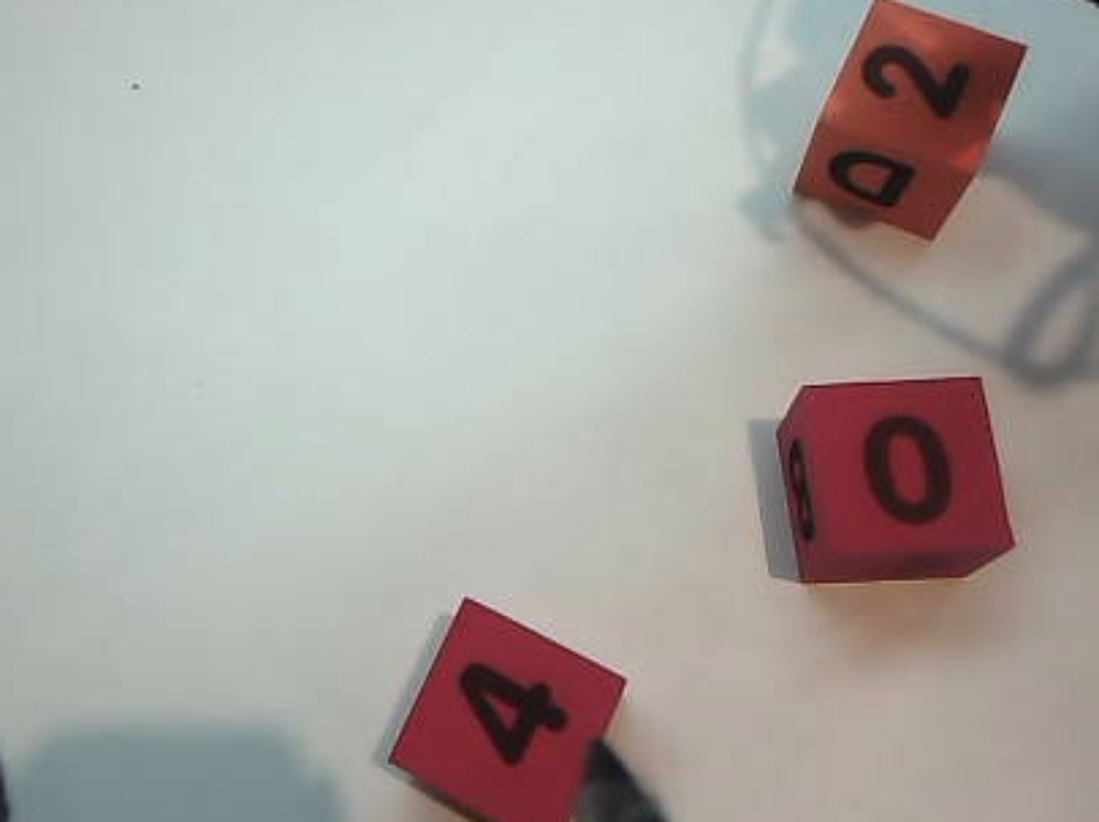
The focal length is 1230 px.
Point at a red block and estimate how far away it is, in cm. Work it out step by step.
Location: (506, 717)
Endpoints: (467, 809), (551, 641)
Apparent size = sqrt((551 - 467)^2 + (809 - 641)^2) = 188 px
Actual size: about 5.0 cm
Distance from the camera = focal length * actual size / apparent size = 1230 * 5.0 / 188 = 32.7 cm
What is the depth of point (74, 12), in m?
0.517
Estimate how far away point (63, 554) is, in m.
0.430
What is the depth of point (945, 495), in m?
0.349
